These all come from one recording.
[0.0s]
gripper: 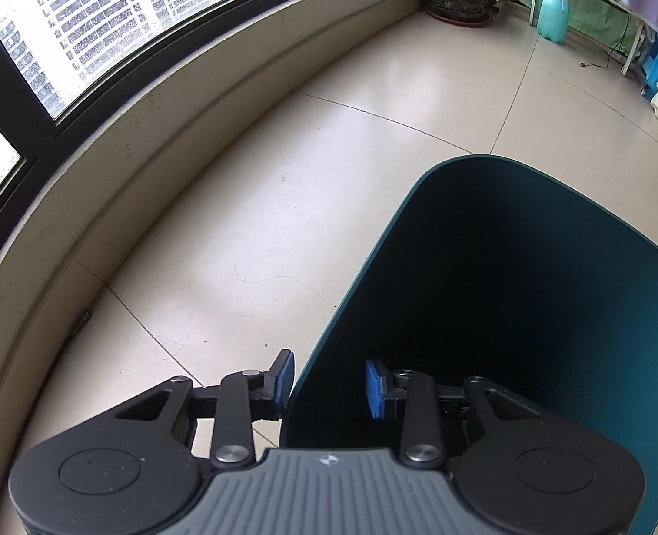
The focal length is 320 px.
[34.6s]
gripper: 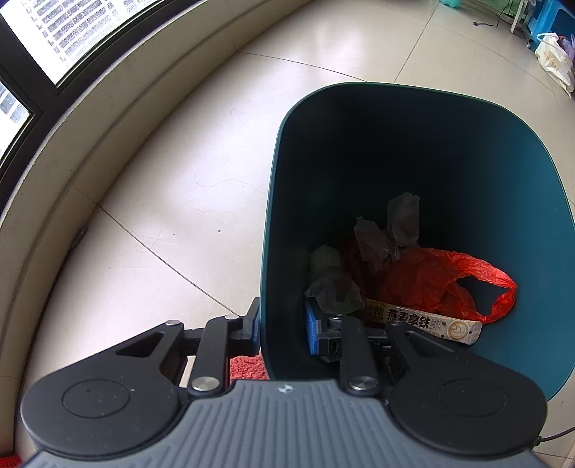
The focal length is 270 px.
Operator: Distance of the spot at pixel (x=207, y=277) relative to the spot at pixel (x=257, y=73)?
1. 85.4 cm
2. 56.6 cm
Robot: 2
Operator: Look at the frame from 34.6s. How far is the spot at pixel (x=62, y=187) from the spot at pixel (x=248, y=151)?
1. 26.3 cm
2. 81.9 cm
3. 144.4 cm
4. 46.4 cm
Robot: 4
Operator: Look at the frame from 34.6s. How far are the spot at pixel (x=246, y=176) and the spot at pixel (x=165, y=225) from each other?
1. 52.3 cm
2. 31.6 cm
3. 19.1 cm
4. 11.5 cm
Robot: 3
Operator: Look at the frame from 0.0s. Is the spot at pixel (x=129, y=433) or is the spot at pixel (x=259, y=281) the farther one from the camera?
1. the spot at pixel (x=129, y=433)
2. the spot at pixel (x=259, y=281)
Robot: 2
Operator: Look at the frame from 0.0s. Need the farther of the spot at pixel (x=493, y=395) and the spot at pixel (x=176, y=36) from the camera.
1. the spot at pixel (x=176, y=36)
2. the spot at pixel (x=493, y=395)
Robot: 1
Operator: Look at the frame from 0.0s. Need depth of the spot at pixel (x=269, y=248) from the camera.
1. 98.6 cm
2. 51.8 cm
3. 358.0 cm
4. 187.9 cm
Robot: 2
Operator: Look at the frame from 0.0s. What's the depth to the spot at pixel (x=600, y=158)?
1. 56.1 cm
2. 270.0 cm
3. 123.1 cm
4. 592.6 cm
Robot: 1
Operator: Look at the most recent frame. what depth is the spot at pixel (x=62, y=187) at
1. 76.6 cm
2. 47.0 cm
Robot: 2
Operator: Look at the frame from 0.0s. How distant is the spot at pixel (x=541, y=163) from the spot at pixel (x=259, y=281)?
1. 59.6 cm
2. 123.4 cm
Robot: 1
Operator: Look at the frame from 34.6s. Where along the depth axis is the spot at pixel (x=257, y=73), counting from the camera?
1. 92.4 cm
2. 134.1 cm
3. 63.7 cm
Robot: 3
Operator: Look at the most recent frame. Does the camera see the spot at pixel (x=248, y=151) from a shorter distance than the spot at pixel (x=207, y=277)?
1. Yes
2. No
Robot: 2
